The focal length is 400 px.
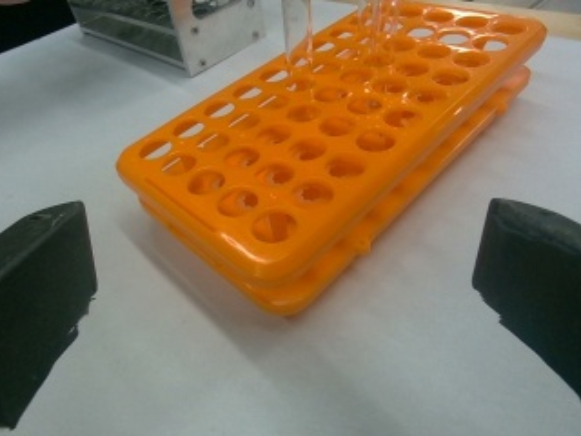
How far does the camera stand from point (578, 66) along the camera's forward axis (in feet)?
0.999

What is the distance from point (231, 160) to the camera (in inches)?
7.69

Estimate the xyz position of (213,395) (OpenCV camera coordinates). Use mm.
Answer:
(-32, 74, 162)

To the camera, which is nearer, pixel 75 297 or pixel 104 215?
pixel 75 297

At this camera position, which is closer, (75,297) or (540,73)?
(75,297)

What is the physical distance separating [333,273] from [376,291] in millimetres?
28

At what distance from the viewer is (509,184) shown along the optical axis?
0.757ft

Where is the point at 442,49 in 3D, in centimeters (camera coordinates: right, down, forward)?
(9.0, -10.1, 24.5)

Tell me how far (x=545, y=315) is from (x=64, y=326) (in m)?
0.091

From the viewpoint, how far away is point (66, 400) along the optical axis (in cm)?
16.4

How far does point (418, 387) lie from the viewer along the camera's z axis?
6.27 inches

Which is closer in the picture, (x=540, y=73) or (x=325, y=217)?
(x=325, y=217)

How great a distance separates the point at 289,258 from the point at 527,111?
0.218 meters

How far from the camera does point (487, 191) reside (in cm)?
22.8

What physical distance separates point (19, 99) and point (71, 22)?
0.258 metres

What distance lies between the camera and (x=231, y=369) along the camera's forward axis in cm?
16.9

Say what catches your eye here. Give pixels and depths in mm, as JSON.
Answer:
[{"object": "orange rack", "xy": [325, 155], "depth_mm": 184}]

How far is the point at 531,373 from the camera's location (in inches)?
6.31
